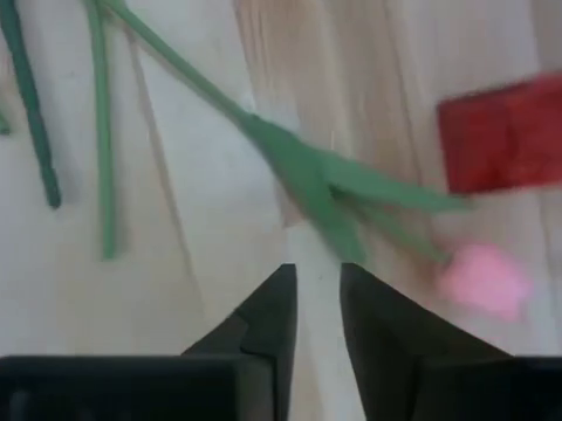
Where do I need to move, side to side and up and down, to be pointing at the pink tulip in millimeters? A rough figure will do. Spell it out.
right eighty-eight millimetres; down forty-one millimetres

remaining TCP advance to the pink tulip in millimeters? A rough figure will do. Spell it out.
sixty-six millimetres

